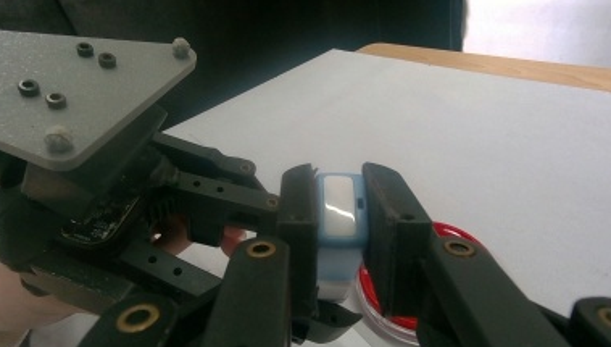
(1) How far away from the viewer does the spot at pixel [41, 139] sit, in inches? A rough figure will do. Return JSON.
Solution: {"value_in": 3}
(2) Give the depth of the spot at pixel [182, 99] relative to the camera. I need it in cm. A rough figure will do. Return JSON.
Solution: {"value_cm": 117}
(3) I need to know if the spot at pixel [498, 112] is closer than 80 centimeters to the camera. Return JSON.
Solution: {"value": true}
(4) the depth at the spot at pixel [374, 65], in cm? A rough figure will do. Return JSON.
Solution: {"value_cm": 50}
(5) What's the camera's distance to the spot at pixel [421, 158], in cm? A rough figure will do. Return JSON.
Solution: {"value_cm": 31}
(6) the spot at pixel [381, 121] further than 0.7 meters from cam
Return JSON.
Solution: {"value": false}
